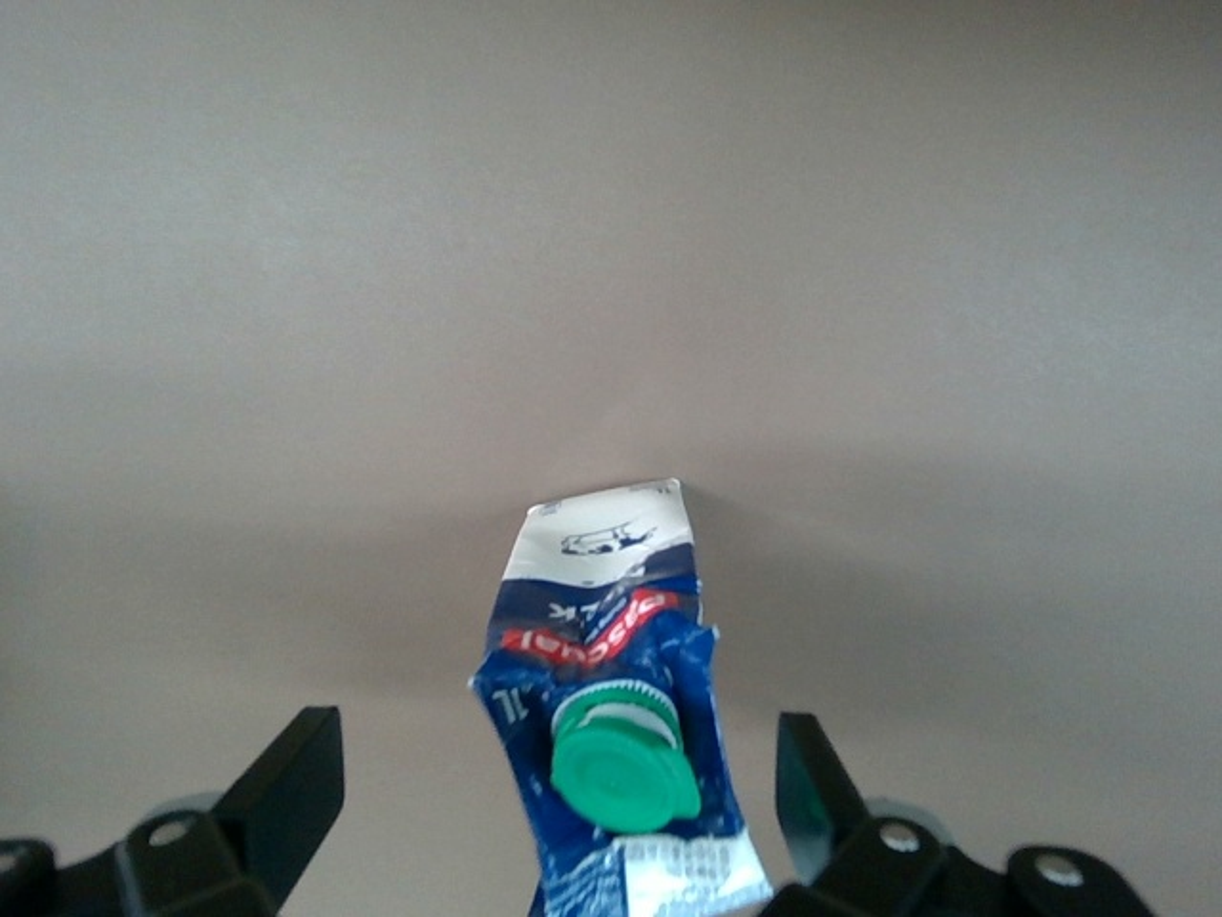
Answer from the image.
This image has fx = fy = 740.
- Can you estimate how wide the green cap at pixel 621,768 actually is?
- Something like 3.1cm.
